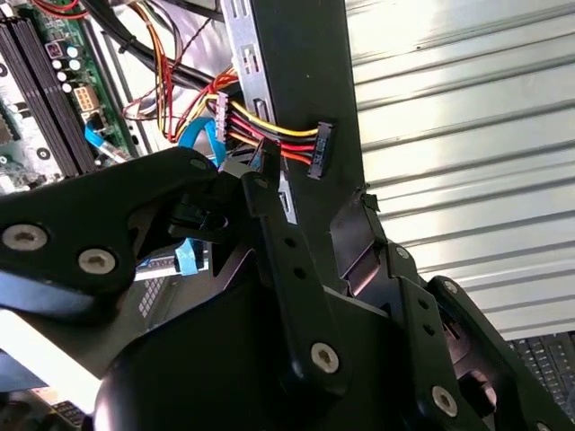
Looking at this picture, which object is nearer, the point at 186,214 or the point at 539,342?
the point at 186,214

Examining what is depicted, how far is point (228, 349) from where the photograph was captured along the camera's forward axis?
65 millimetres

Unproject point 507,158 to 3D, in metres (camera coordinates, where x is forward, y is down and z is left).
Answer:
(0.353, -0.055, -0.221)

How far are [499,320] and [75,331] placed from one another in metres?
0.507

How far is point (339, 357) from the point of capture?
67mm

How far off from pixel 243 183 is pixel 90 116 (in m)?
0.262

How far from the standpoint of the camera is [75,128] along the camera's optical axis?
32.1 cm

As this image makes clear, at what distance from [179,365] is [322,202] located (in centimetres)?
13.3

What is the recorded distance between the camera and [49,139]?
327mm

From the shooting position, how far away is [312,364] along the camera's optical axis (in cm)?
6.2

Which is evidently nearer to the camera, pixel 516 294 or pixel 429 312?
pixel 429 312

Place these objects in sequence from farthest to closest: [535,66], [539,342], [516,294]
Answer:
[539,342], [516,294], [535,66]

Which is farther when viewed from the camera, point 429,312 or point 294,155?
point 294,155

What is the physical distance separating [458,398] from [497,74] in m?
0.334

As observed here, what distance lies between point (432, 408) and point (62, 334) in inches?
2.69

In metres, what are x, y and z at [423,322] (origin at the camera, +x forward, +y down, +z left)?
(0.088, 0.027, -0.034)

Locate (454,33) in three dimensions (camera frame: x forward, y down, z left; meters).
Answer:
(0.304, -0.155, -0.145)

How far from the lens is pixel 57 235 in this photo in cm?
6.6

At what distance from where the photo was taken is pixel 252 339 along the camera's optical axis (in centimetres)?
6.9

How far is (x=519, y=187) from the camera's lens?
1.203 ft

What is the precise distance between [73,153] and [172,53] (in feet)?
0.451

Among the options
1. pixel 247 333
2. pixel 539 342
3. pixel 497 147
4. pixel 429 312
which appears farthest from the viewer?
pixel 539 342

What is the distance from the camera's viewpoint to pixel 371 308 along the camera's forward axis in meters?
0.095
